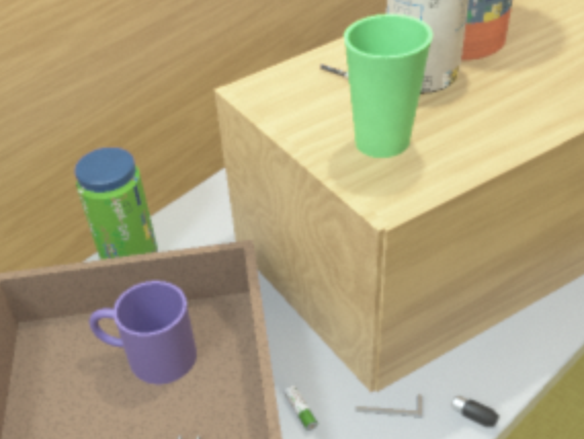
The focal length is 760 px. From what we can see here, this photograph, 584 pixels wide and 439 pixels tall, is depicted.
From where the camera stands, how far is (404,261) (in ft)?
2.198

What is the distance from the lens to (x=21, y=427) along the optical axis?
29.71 inches

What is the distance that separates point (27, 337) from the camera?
85.1 centimetres

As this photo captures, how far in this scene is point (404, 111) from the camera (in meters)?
0.672

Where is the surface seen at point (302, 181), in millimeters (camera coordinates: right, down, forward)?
(9, -35, 717)

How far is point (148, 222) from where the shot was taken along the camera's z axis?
0.905m

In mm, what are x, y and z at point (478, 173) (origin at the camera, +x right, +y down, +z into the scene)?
(160, -38, 680)

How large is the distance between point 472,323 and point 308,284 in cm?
17.6

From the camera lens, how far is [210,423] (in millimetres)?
750

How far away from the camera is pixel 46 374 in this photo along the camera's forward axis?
80.8 centimetres

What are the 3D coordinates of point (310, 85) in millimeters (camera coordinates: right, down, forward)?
(17, -137, 806)

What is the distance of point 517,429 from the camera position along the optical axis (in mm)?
1529

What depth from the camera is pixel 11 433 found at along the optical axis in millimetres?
749
